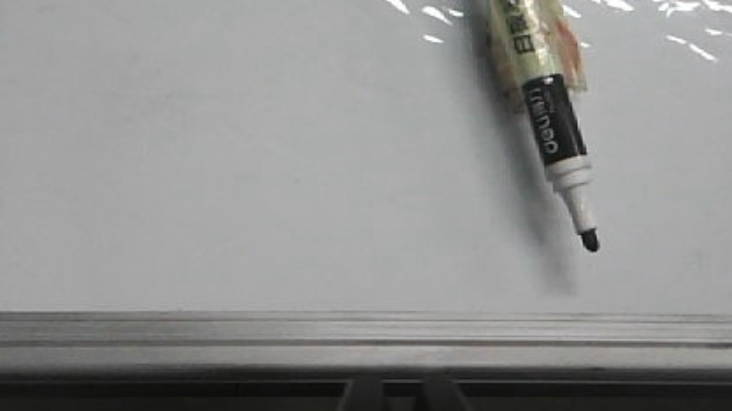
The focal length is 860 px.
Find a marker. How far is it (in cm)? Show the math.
Location: (525, 34)
Endpoints: (510, 61), (557, 46)
Apparent span = √((557 − 510)² + (61 − 46)²) = 49 px
Real span ≈ 1.6 cm
Distance = focal length × real span ÷ apparent span = 860 × 1.6 ÷ 49 = 28.1 cm
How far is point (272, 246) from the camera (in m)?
0.28
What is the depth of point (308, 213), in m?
0.29
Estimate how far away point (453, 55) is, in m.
0.31
